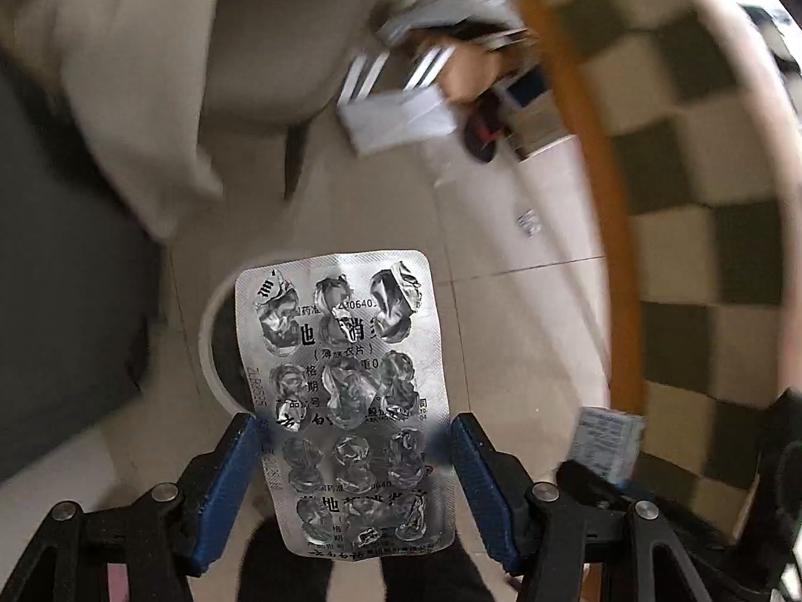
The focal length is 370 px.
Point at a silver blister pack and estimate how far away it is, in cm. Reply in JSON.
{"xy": [338, 338], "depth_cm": 10.7}
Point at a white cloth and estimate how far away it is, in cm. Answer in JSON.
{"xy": [144, 115], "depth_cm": 29.0}
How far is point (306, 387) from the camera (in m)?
0.109
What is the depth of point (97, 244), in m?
0.390
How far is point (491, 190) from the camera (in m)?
0.849
